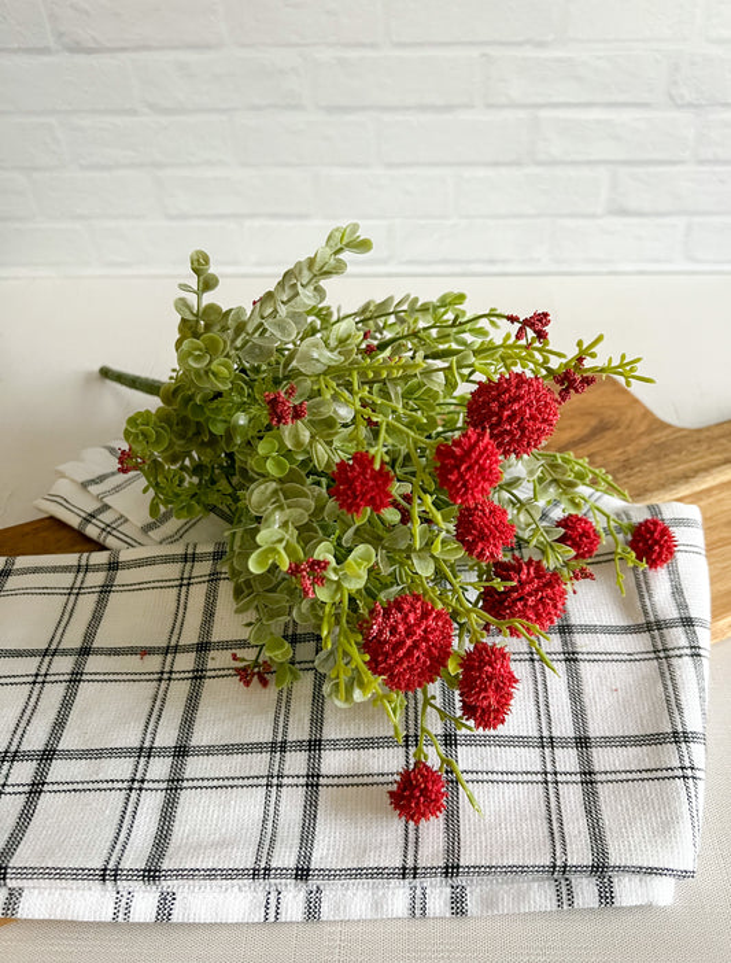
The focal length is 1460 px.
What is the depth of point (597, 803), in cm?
67.9
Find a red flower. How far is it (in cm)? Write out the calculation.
Pixel: (514, 412)
Endpoints: (469, 399), (554, 424)
Size in the image = sqrt((554 - 469)**2 + (424 - 399)**2) = 89 px
Physical size ~ 3.8 cm
Distance = focal length * physical size / size in the image = 1460 * 3.8 / 89 = 62.3 cm
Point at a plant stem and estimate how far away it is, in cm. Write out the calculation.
Pixel: (132, 380)
Endpoints: (99, 369), (159, 388)
Size in the image = sqrt((159 - 99)**2 + (388 - 369)**2) = 63 px
Physical size ~ 4.0 cm
Distance = focal length * physical size / size in the image = 1460 * 4.0 / 63 = 92.7 cm
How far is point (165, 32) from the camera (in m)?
1.06
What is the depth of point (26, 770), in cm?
69.6
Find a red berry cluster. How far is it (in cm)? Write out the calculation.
Pixel: (408, 641)
Endpoints: (406, 692), (408, 594)
Size in the image = sqrt((408 - 406)**2 + (692 - 594)**2) = 98 px
Physical size ~ 4.1 cm
Distance = focal length * physical size / size in the image = 1460 * 4.1 / 98 = 61.1 cm
